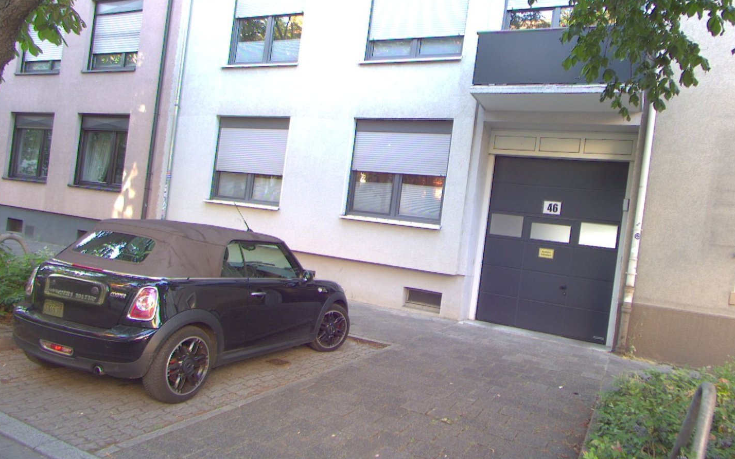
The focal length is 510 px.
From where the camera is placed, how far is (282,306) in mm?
5449

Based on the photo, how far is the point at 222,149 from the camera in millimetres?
12092

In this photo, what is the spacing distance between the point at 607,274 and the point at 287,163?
6.67 m

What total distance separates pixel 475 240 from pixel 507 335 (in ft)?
6.16

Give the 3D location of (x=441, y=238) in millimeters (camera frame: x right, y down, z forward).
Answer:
(1350, 155, 9125)

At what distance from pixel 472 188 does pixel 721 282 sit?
4.12 meters

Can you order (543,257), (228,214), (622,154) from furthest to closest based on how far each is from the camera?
1. (228,214)
2. (543,257)
3. (622,154)

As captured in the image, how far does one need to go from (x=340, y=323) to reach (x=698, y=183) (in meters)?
5.64

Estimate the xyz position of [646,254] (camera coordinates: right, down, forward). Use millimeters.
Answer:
(4320, 374, 7522)

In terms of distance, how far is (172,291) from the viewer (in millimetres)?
4173

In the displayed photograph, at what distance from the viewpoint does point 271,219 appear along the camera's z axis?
1107 cm

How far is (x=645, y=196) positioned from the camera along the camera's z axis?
7.49 meters

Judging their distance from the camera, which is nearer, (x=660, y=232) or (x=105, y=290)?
(x=105, y=290)

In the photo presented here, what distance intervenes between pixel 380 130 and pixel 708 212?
582 centimetres

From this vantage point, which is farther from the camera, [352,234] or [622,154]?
[352,234]

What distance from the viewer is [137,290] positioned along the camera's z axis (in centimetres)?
396

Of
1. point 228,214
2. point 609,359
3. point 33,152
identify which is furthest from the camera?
point 33,152

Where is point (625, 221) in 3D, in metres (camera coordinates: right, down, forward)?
(4.32, -0.13, 8.17)

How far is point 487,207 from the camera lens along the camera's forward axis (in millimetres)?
9400

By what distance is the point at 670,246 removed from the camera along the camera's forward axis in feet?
24.1

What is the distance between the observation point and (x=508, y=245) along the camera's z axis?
9210 mm

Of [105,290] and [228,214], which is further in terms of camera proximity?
[228,214]

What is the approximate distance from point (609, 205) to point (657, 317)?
2.03 m
